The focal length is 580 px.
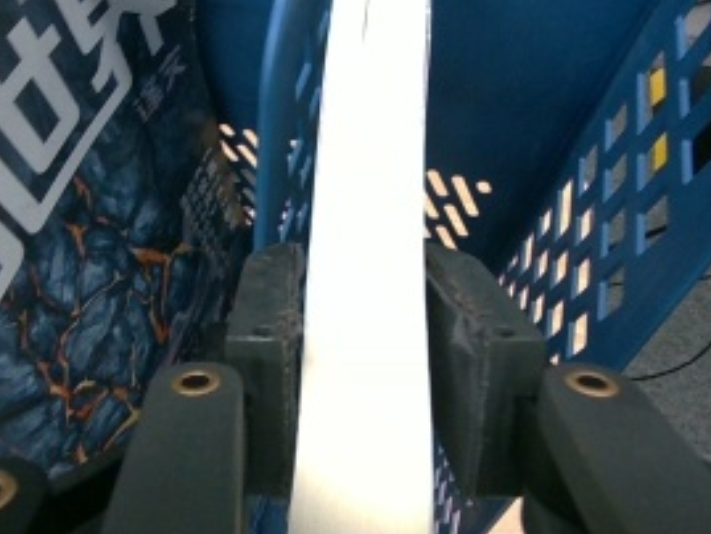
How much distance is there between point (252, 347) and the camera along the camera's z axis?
7.4 cm

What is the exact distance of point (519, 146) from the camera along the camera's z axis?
219 mm

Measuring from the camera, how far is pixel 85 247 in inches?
6.24

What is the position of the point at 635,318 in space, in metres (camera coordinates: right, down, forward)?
(0.059, 0.011, 0.127)

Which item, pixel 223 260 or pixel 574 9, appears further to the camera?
pixel 223 260

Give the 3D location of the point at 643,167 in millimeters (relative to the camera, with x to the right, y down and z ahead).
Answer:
(69, -24, 144)

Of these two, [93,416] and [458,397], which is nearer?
[458,397]

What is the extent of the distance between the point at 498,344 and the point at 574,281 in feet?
0.353

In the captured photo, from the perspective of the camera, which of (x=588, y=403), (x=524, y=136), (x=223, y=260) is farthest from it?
(x=223, y=260)

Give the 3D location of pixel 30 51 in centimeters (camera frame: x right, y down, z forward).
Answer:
(-7.3, -4.9, 12.2)

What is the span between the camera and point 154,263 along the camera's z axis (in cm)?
20.0

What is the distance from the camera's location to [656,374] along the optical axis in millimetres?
1015

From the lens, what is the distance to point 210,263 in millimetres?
248

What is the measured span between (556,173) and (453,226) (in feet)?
0.232

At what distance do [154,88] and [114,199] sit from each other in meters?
0.037

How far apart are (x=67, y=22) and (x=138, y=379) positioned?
0.405 feet

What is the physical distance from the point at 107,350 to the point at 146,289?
2.7cm

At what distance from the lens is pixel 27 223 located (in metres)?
0.134

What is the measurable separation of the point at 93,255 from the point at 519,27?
0.470ft

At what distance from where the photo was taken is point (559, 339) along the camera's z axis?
0.563ft

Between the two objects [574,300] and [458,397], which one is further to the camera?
[574,300]

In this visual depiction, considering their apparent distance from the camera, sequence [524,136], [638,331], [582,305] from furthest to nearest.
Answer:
[524,136] → [582,305] → [638,331]

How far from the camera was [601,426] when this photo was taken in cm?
6.4
